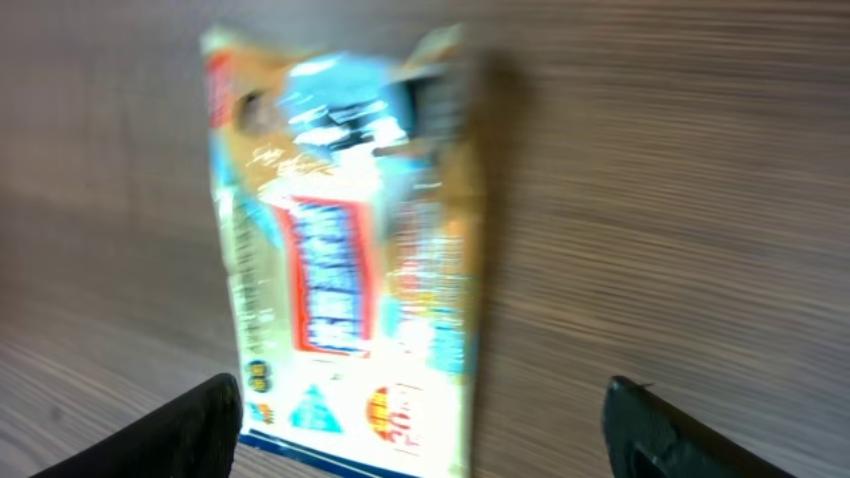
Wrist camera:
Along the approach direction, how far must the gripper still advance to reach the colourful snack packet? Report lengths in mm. Approximately 98 mm.
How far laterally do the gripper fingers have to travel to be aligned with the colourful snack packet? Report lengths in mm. Approximately 31 mm to the left.
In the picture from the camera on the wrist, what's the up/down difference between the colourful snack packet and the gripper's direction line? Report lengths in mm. 14 mm up in the tool frame.
